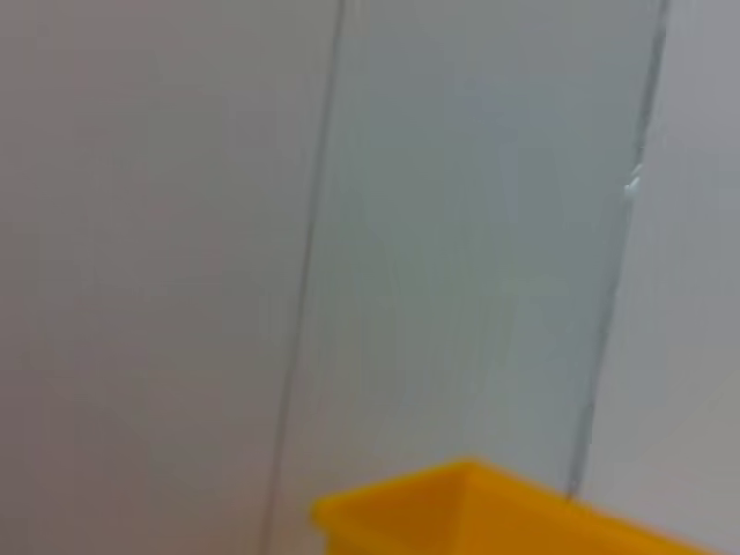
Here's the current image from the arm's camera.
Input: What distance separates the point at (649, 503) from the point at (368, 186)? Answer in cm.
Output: Roughly 45.4 centimetres in a straight line.
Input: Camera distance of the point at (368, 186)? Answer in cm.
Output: Estimated at 44.8 centimetres.
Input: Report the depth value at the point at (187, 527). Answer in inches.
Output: Its depth is about 15.5 inches.
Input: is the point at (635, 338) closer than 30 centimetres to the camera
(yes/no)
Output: No
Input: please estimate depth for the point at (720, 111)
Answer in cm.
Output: It's 63.5 centimetres away.
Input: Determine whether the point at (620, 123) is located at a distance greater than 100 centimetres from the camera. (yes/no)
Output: No
